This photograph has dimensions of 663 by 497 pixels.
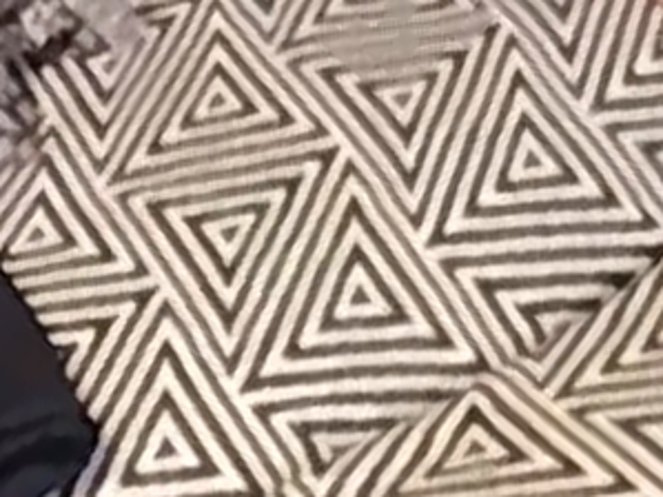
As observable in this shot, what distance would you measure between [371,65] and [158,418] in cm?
21.6

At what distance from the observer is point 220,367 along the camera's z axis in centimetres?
77.3

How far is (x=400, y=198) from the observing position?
0.82m

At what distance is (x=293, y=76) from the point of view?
0.87 meters

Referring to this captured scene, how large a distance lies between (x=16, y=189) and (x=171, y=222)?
8.5 centimetres

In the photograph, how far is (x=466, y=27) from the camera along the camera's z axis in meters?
0.88

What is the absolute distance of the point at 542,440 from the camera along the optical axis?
0.72 metres

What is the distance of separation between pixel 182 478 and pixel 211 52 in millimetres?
242

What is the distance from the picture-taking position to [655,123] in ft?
2.76

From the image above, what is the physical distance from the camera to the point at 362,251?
802mm

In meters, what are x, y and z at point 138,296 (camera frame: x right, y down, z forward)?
(-0.088, 0.022, 0.802)

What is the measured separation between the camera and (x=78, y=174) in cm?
85.7

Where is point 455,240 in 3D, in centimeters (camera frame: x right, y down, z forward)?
(5.6, -0.3, 80.6)

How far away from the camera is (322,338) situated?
78.2 cm

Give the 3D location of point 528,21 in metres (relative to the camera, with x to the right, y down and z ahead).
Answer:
(0.097, -0.112, 0.877)

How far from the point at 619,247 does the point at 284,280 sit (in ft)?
0.50

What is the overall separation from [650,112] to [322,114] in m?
0.15
